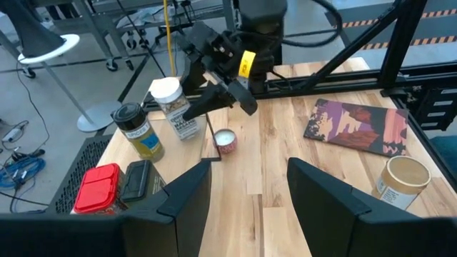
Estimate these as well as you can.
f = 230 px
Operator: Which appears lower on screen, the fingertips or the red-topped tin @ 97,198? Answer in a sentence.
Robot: In the 2D image, the red-topped tin @ 97,198 appears lower than the fingertips.
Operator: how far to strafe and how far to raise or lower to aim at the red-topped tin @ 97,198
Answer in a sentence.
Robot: Centering the claw on the red-topped tin @ 97,198 means moving it 17.0cm to the left and 11.5cm down.
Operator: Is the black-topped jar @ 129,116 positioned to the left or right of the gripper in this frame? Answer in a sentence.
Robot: For alignment with the black-topped jar @ 129,116, the direction of travel is left.
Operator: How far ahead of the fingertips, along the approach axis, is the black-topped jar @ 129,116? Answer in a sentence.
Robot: Along the tool axis, the black-topped jar @ 129,116 sits beyond the tool tip by 23.3cm.
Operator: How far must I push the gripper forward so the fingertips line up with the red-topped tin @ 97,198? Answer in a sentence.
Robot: Measured along the approach axis, the fingertips are short of the red-topped tin @ 97,198 by 13.3cm.
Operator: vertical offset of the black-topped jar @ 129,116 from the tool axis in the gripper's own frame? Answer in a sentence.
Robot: The up/down offset of the black-topped jar @ 129,116 from the tool axis, in gripper coordinates, is 4.2cm down.
